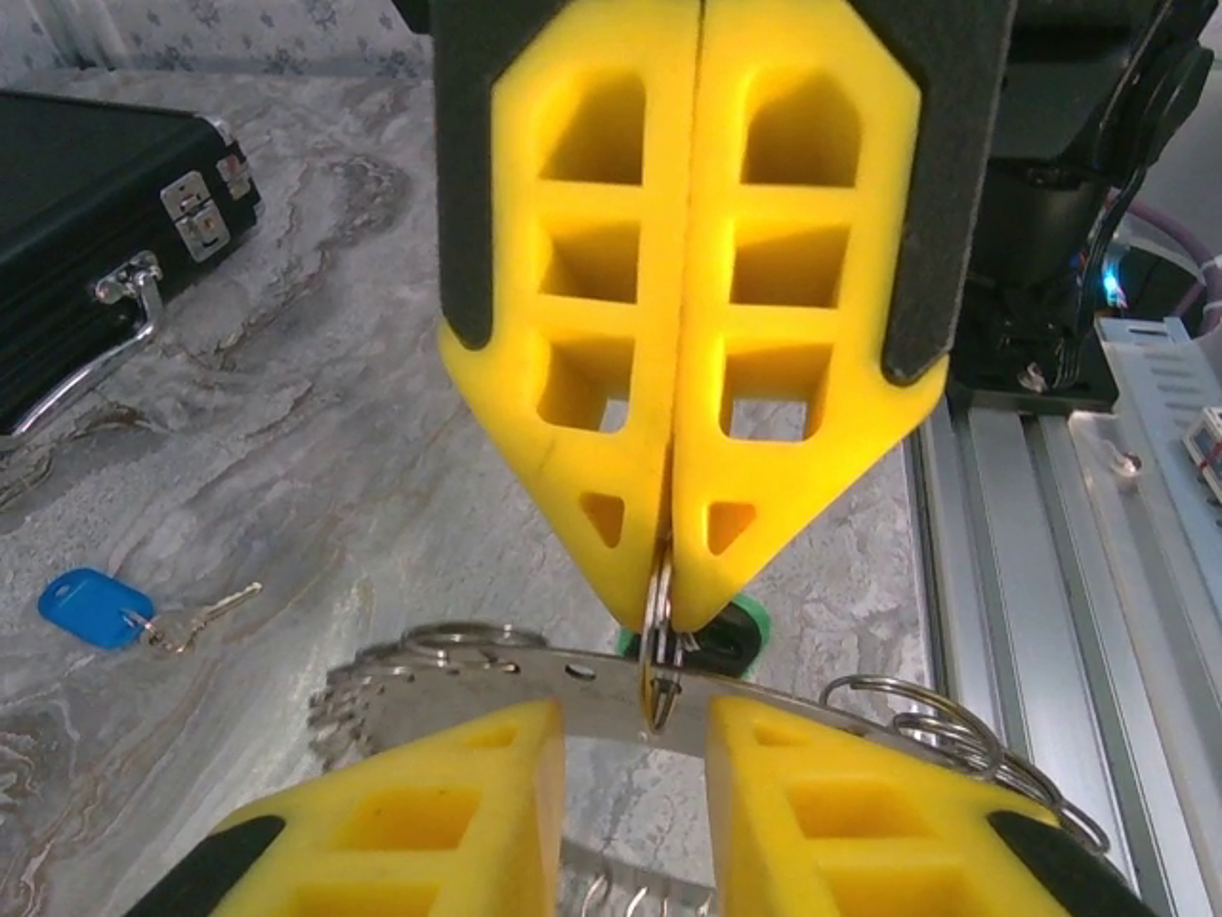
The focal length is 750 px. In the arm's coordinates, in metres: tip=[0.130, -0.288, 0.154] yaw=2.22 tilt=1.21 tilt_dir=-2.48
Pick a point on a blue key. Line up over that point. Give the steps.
Blue key: pixel (90, 604)
Spot straight below the gripper: below the image
Offset right in the image ≈ -0.200 m
Offset up in the image ≈ 0.108 m
Image right, in the arm's axes = (cos(yaw), sin(yaw)) = (cos(2.22), sin(2.22)) = (-0.605, 0.797)
Image up, in the arm's axes = (-sin(yaw), cos(yaw)) = (-0.797, -0.605)
Move = offset right × image right + offset up × image up = -0.200 × (-0.605, 0.797) + 0.108 × (-0.797, -0.605) = (0.035, -0.225) m
Goal = tip + move = (0.130, -0.288) + (0.035, -0.225) = (0.165, -0.513) m
Length of the move = √(0.035² + (-0.225)²) = 0.228 m
Lined up to begin with (within 0.02 m)? 0.228 ≥ 0.02, so no
